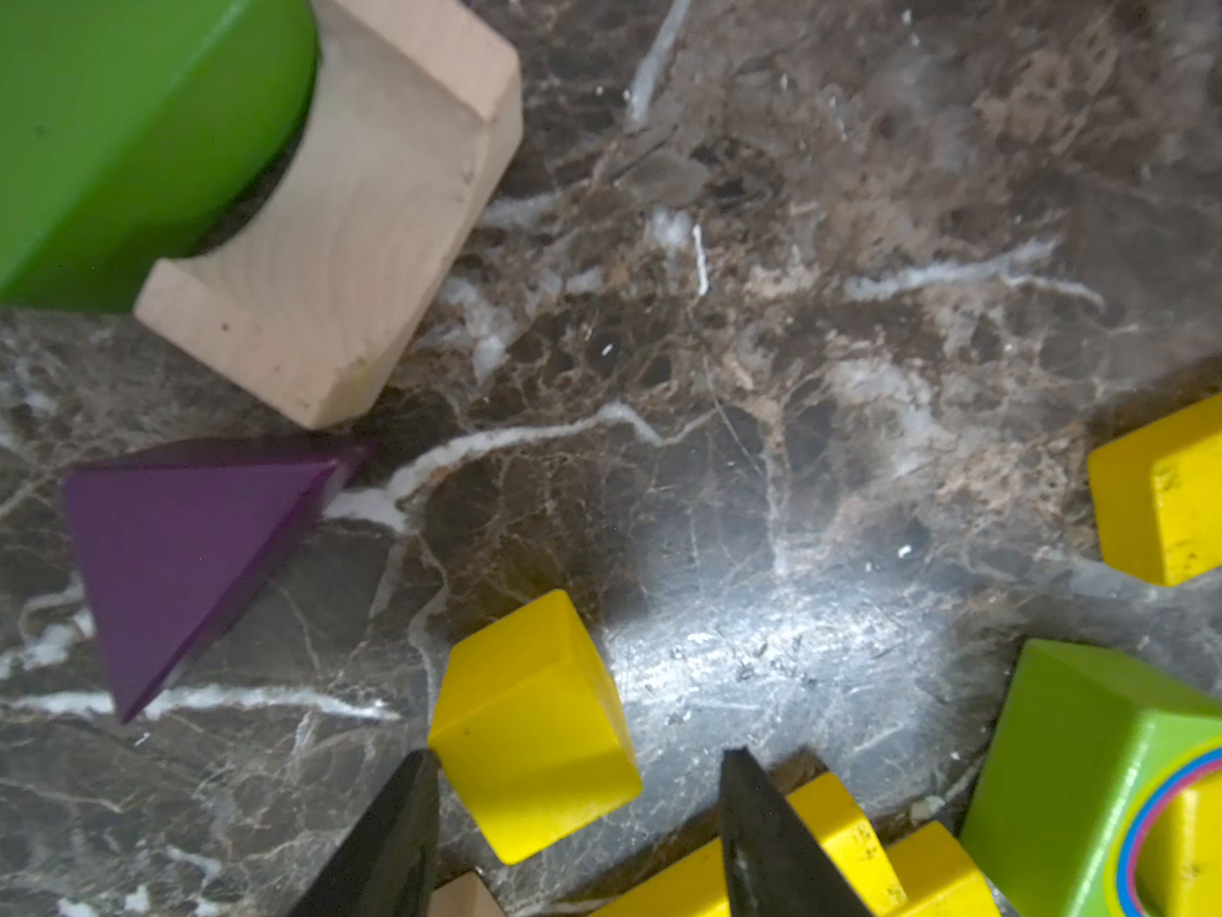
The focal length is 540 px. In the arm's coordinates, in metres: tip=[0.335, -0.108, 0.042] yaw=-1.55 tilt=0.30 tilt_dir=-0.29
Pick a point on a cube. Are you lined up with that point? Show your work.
Cube: pixel (535, 727)
Spot straight below the gripper: (578, 776)
Offset right in the picture ≈ -0.008 m
Offset up in the picture ≈ 0.009 m
Picture right, in the arm's axes = (cos(yaw), sin(yaw)) = (cos(-1.55), sin(-1.55)) = (0.021, -1.000)
Picture up, in the arm's axes = (-sin(yaw), cos(yaw)) = (1.000, 0.021)
Move = offset right × picture right + offset up × picture up = -0.008 × (0.021, -1.000) + 0.009 × (1.000, 0.021) = (0.009, 0.008) m
Goal = tip + move = (0.335, -0.108) + (0.009, 0.008) = (0.344, -0.100) m
Distance to move = √(0.009² + 0.008²) = 0.012 m
Lined up (within 0.02 m)? 0.012 < 0.02, so yes
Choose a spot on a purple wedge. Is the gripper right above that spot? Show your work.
Purple wedge: pixel (184, 554)
Spot straight below the gripper: (578, 776)
Offset right in the picture ≈ -0.061 m
Offset up in the picture ≈ 0.040 m
Picture right, in the arm's axes = (cos(yaw), sin(yaw)) = (cos(-1.55), sin(-1.55)) = (0.021, -1.000)
Picture up, in the arm's axes = (-sin(yaw), cos(yaw)) = (1.000, 0.021)
Move = offset right × picture right + offset up × picture up = -0.061 × (0.021, -1.000) + 0.040 × (1.000, 0.021) = (0.039, 0.062) m
Goal = tip + move = (0.335, -0.108) + (0.039, 0.062) = (0.374, -0.046) m
Distance to move = √(0.039² + 0.062²) = 0.073 m
Lined up (within 0.02 m)? 0.073 ≥ 0.02, so no
